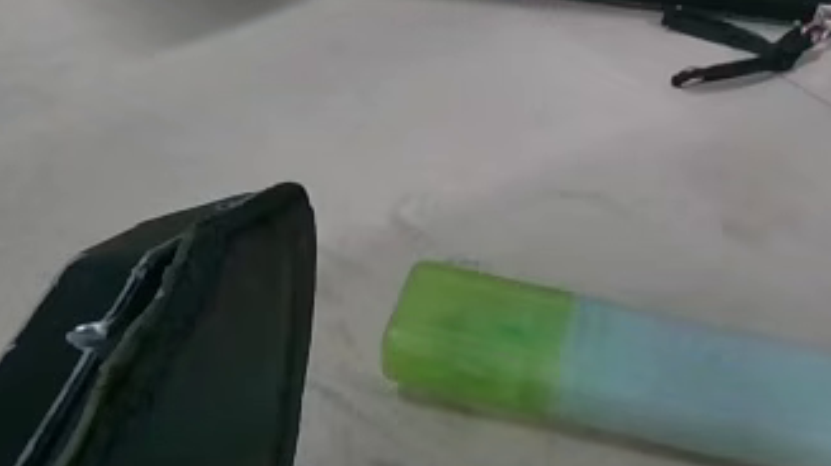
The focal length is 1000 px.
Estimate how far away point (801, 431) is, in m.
0.184
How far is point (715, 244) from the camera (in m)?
0.238
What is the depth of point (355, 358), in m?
0.204
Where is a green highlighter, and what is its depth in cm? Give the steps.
Pixel: (485, 343)
Endpoints: (667, 446), (694, 325)
Apparent size = sqrt((694 - 667)**2 + (446 - 325)**2) = 124 px
Actual size ~ 2.5 cm
Depth = focal length * actual size / apparent size = 1000 * 2.5 / 124 = 20.2 cm
